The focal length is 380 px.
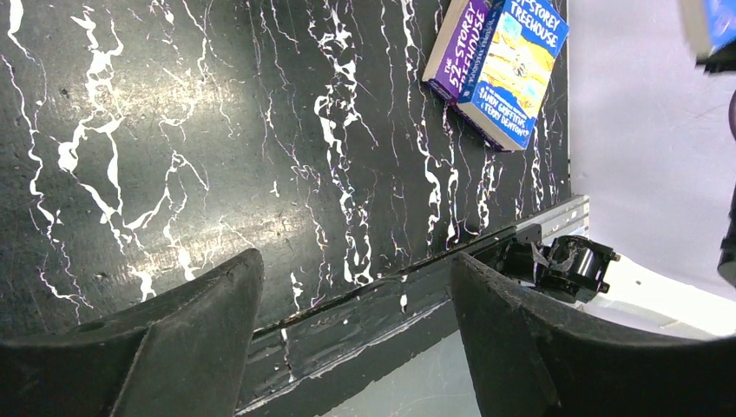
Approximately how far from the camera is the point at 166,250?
0.31m

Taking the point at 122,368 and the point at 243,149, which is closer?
the point at 122,368

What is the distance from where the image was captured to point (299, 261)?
38.5 centimetres

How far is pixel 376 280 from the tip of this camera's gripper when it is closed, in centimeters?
31.1

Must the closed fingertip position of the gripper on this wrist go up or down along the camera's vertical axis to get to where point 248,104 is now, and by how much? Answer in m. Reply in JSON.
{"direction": "up", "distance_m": 0.114}

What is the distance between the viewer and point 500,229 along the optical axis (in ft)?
1.97

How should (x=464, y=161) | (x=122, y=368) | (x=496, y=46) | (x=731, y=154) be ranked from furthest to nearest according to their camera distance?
(x=731, y=154)
(x=464, y=161)
(x=496, y=46)
(x=122, y=368)

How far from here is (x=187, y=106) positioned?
307mm

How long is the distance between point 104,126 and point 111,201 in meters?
0.06

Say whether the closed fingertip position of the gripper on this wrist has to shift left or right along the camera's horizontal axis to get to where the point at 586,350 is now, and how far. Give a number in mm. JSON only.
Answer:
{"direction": "right", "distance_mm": 39}

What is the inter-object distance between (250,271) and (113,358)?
73 millimetres

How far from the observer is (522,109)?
51.2 centimetres

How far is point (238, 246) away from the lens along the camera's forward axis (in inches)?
13.59

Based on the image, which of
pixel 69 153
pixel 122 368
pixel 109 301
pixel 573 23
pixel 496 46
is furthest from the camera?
pixel 573 23

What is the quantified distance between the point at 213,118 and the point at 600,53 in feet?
2.30

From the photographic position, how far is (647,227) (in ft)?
2.30

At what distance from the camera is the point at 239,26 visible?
325 mm

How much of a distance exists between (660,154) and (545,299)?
745 millimetres

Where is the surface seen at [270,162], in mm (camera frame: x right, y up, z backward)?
(-86, 47, -355)

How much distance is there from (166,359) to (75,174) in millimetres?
259

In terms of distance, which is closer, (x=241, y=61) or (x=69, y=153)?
(x=69, y=153)

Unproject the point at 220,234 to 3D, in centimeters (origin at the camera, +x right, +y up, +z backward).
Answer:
(-12.5, -2.0, -33.4)

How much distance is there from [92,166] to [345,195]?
227 millimetres

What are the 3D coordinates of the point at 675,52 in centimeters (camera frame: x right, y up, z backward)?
(51.0, 25.8, -60.0)

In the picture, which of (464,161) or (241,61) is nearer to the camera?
(241,61)

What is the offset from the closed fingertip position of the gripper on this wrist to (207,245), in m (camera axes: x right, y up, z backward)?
(-0.132, -0.011, -0.179)

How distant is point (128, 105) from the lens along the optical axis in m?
0.28
